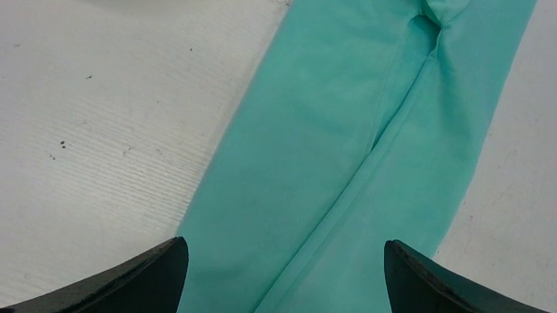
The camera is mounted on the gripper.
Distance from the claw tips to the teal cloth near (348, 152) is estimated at 191 mm.
